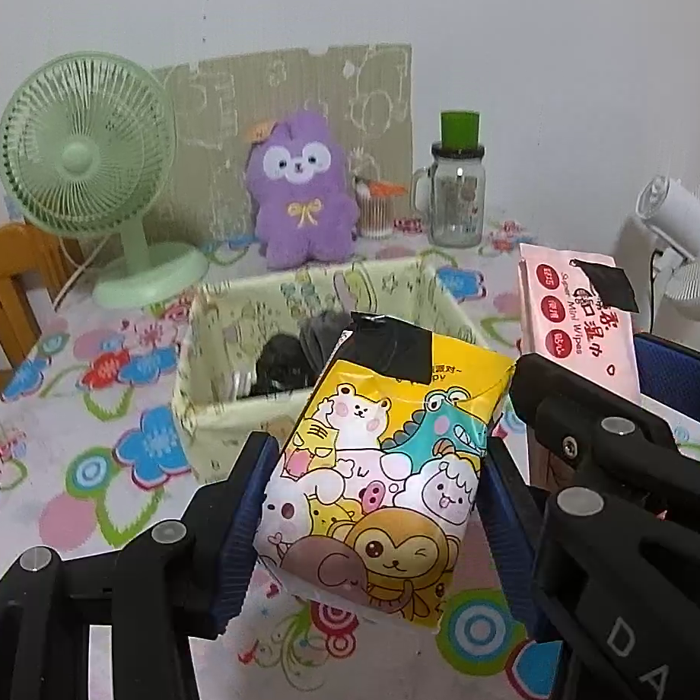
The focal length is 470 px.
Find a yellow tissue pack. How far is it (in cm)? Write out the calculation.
Position in the image: (391, 469)
Opposite edges: (290, 433), (475, 494)
Apparent size = sqrt((475 - 290)^2 + (494 - 433)^2) = 195 px
Real size ≈ 4.5 cm
Distance from the camera = focal length * real size / apparent size = 470 * 4.5 / 195 = 10.8 cm
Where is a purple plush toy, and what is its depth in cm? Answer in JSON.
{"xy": [301, 191], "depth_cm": 58.2}
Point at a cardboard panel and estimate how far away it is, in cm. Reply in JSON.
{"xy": [292, 96], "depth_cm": 61.9}
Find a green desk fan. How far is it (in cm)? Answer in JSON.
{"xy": [94, 172], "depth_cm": 40.8}
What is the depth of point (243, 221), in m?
0.704
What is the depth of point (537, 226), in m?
0.811
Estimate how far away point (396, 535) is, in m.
0.091
